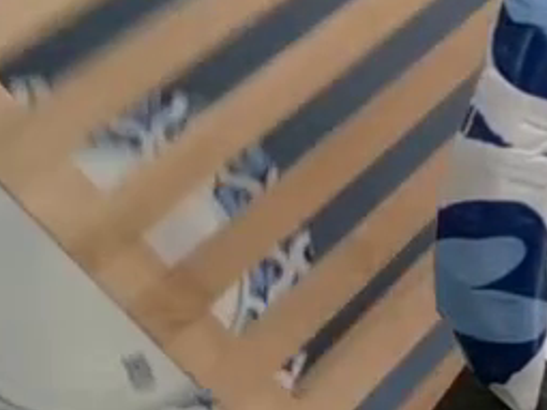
Taking the spot at (43, 1) as the reference, the spot at (5, 408) is farther away by 150 millimetres.
The estimated depth of the spot at (520, 194) from the camera is 80 millimetres.
Of the spot at (31, 290) and the spot at (457, 198), the lower depth value goes to the spot at (457, 198).
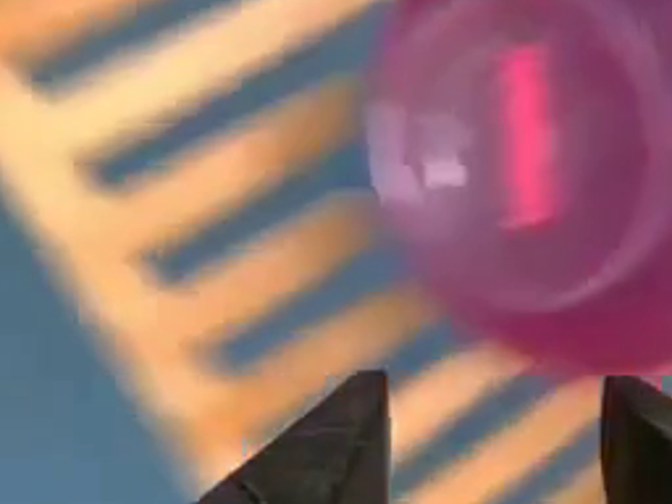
The estimated depth of the spot at (463, 479) from the camera is 228 millimetres.
Of the spot at (17, 311) and the spot at (397, 216), the lower depth value goes to the spot at (397, 216).
